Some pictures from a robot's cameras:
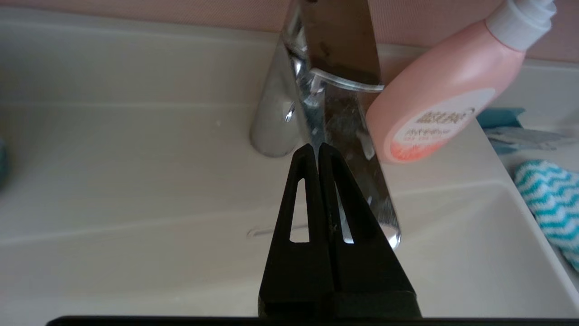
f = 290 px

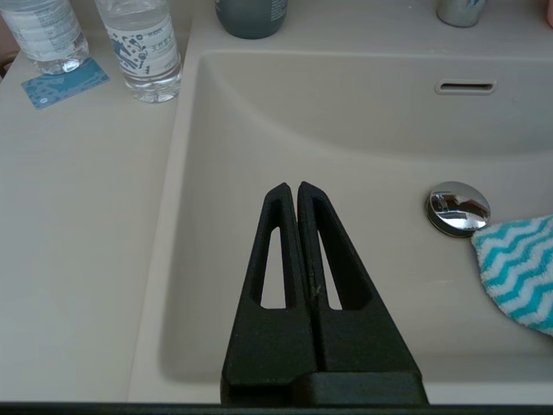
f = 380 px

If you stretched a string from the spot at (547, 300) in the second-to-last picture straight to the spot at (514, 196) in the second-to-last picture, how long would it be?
12 centimeters
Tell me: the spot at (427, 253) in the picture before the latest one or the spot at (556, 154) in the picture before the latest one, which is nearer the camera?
the spot at (427, 253) in the picture before the latest one
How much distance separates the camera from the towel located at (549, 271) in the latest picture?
38 centimeters
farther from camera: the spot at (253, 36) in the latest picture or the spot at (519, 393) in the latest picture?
the spot at (253, 36) in the latest picture
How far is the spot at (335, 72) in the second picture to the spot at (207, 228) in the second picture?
22 centimeters
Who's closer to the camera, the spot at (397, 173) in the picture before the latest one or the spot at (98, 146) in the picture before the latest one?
the spot at (98, 146) in the picture before the latest one
